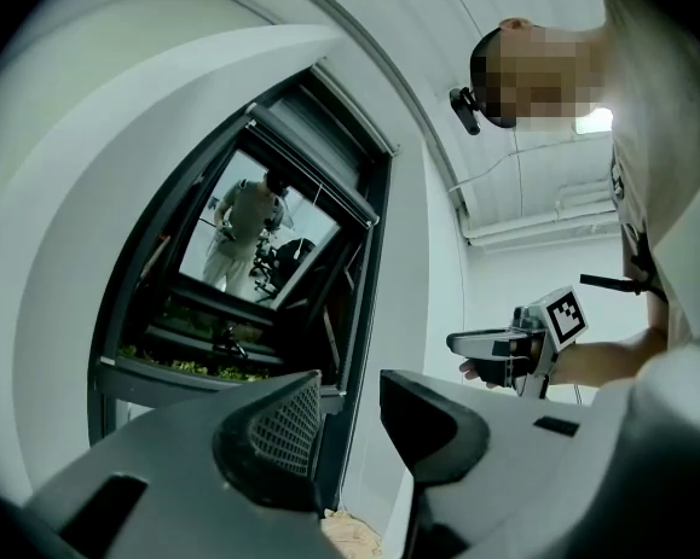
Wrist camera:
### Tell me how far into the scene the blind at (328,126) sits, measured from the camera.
I'd say 1.066 meters.

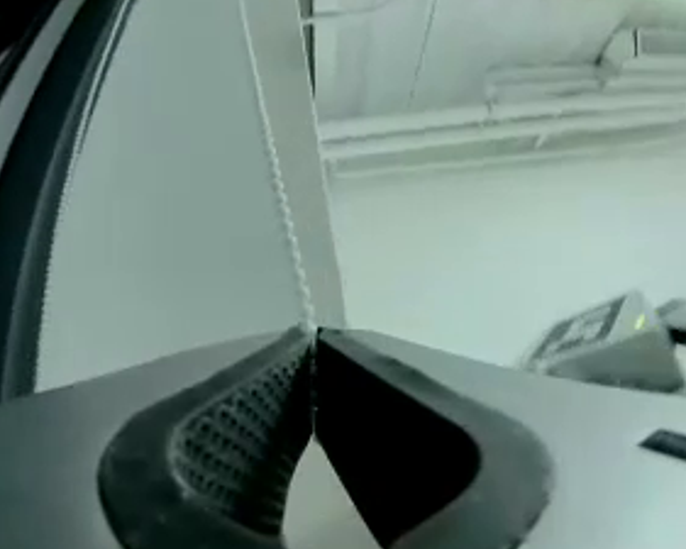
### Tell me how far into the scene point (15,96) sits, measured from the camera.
I'd say 0.232 meters.

